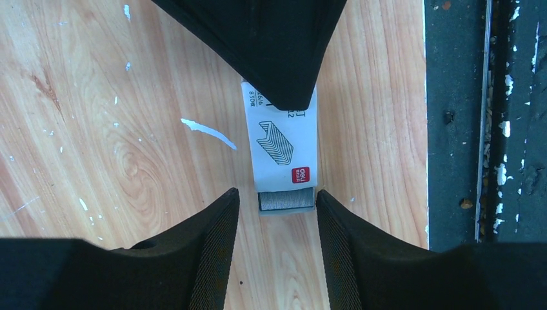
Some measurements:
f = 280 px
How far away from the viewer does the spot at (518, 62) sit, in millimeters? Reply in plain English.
The camera's distance to the spot at (518, 62) comes out to 118 mm.
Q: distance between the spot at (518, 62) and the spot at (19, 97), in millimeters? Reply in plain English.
distance from the spot at (518, 62) to the spot at (19, 97) is roughly 262 mm
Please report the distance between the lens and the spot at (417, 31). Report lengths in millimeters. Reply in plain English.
The camera is separated from the spot at (417, 31) by 120 mm.
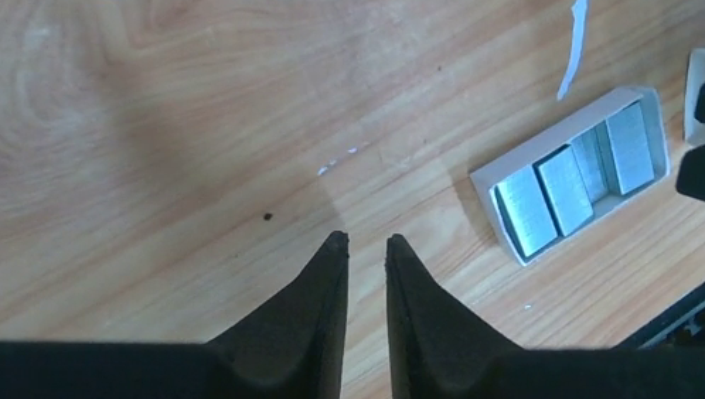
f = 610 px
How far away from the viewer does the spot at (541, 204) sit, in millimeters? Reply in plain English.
The camera's distance to the spot at (541, 204) comes out to 173 mm.
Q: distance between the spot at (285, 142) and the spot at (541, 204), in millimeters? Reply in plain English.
distance from the spot at (285, 142) to the spot at (541, 204) is roughly 74 mm
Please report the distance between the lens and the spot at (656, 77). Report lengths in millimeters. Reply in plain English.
The camera is separated from the spot at (656, 77) by 187 mm.
